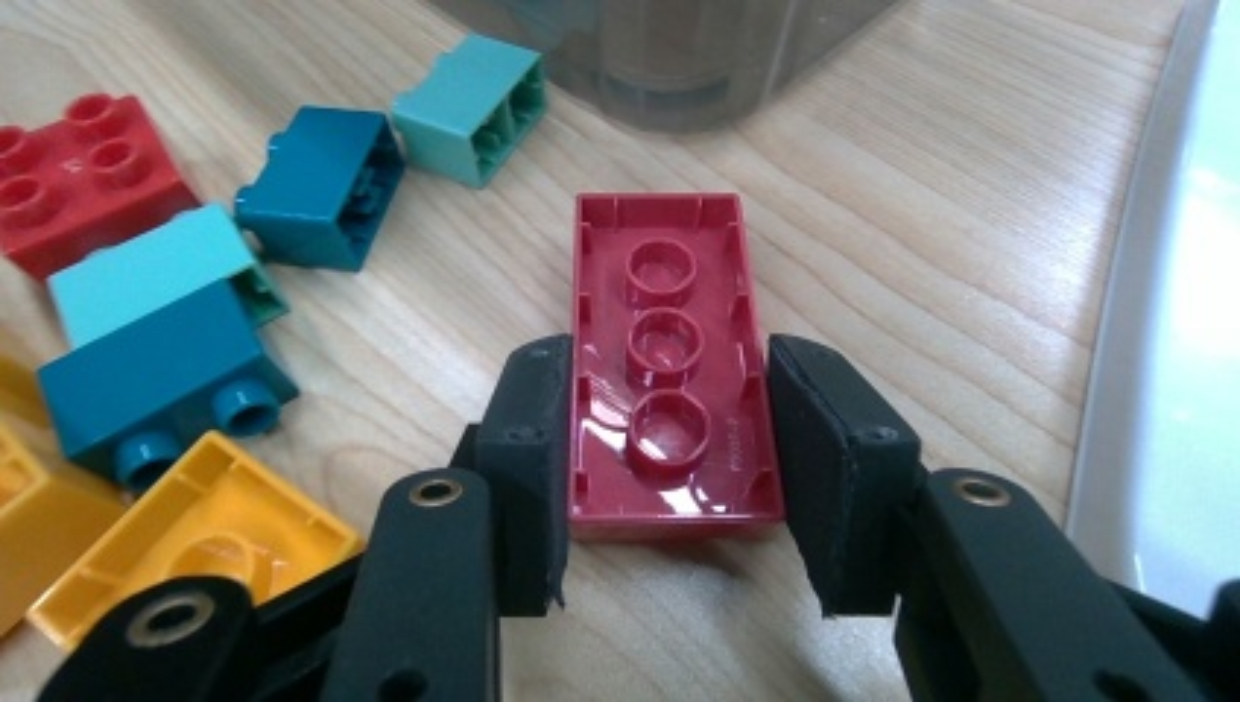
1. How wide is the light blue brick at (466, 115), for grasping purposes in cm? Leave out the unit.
2.3
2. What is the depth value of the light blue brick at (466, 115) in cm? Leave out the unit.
13.4
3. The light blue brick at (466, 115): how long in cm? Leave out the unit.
3.5
